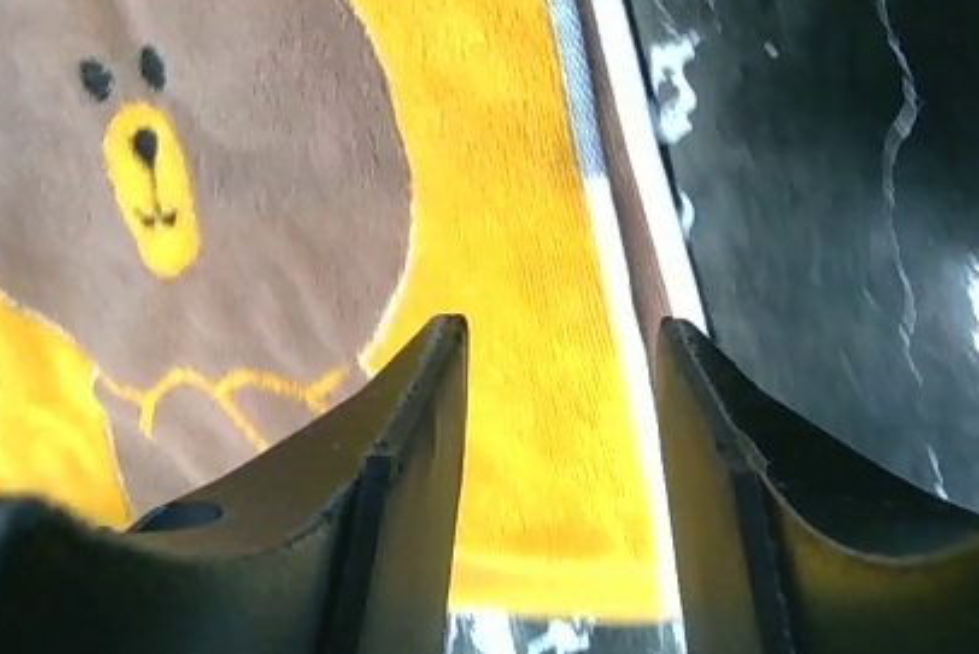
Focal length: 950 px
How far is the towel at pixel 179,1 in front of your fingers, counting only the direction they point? 10.3 centimetres
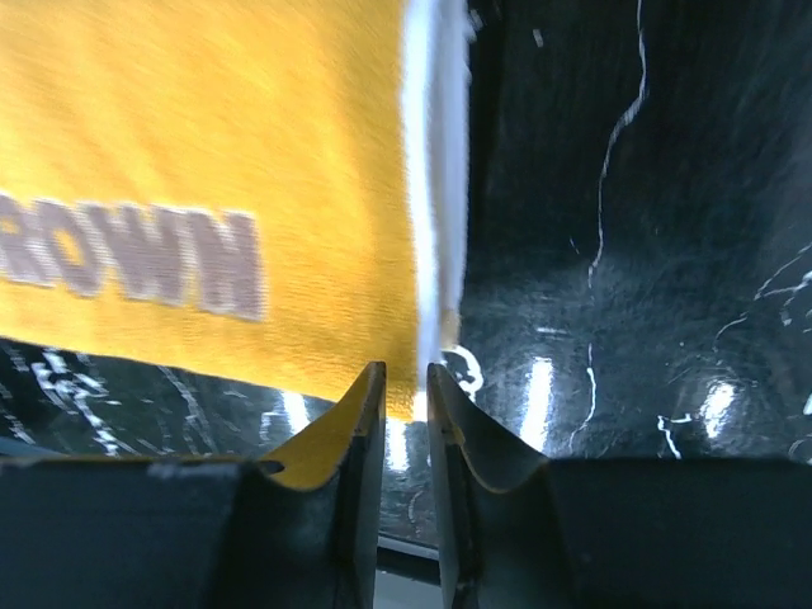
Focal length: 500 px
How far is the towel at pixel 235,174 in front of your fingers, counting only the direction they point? 4.4 centimetres
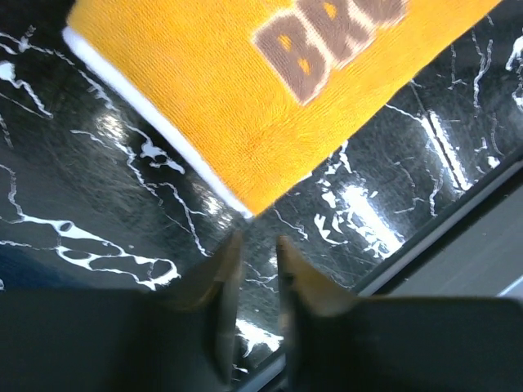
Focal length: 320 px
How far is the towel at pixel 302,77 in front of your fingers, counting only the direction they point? 5.9 centimetres
